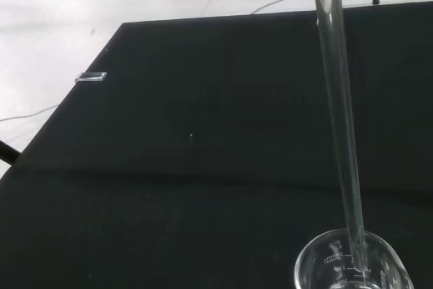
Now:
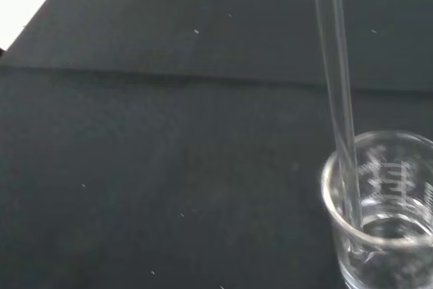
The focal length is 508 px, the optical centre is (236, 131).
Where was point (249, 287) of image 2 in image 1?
out of view
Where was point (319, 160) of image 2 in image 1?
[295, 252]
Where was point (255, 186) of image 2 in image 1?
[243, 274]
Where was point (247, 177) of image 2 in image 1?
[235, 265]
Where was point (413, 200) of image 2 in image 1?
[372, 284]
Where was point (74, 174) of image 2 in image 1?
[84, 265]
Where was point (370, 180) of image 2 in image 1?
[335, 268]
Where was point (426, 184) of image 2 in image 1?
[381, 270]
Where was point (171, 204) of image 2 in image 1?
out of view
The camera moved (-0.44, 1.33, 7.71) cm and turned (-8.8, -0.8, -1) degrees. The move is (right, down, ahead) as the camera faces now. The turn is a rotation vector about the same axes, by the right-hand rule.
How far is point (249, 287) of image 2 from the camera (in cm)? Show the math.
Same point in image 1: out of view, so can't triangulate
Depth by eye ≈ 34.2 cm
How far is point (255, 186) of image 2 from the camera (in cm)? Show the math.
Same point in image 1: (243, 274)
Lens distortion: small
With the camera's turn undone = (243, 274) rotated by (8.8, 0.8, 1) degrees = (248, 193)
Shift in x = 248 − 255 = -7 px, too small to triangulate
Depth by eye ≈ 39.3 cm
